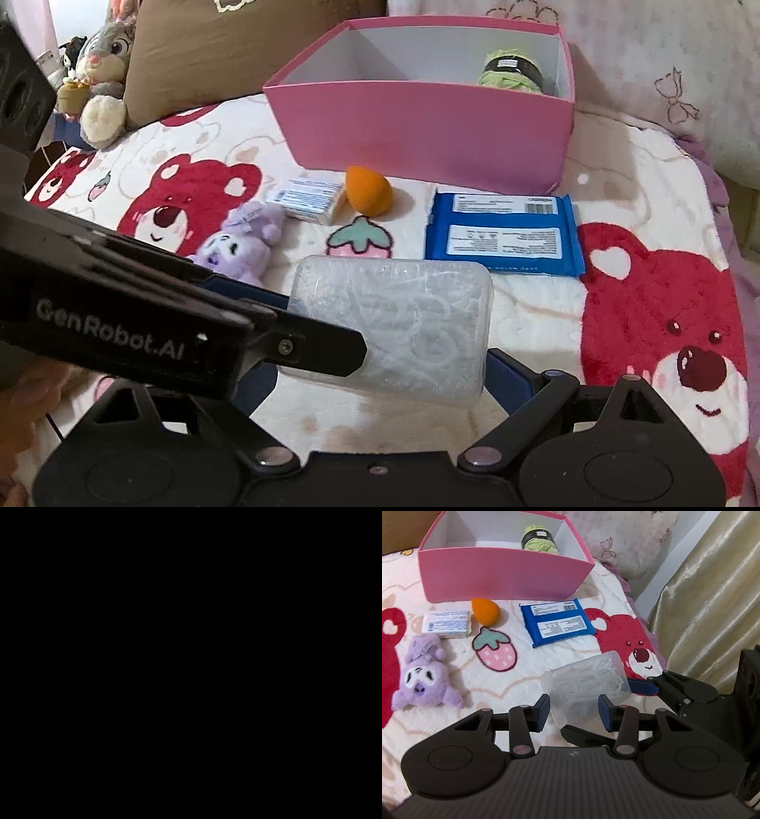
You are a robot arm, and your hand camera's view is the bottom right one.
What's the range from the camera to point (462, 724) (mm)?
72 mm
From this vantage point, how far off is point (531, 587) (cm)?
28.0 cm
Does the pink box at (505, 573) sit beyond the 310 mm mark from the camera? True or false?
False
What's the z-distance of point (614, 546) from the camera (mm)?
438 mm
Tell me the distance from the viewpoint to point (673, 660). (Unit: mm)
711 mm
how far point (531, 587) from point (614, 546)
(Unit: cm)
32.6 cm
